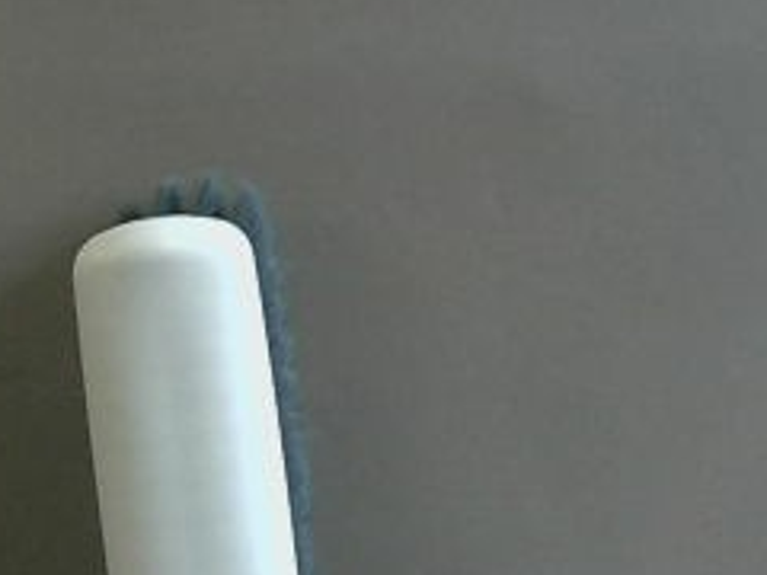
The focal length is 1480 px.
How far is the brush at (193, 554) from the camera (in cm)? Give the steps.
Physical span ~ 4.3 cm
Edges: (108, 565), (305, 541)
Span in pixels = sqrt((305 - 108)**2 + (565 - 541)**2) = 198 px
Distance = focal length * physical span / span in pixels = 1480 * 4.3 / 198 = 32.1 cm
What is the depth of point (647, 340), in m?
0.356
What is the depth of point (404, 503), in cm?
35.9
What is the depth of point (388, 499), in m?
0.359
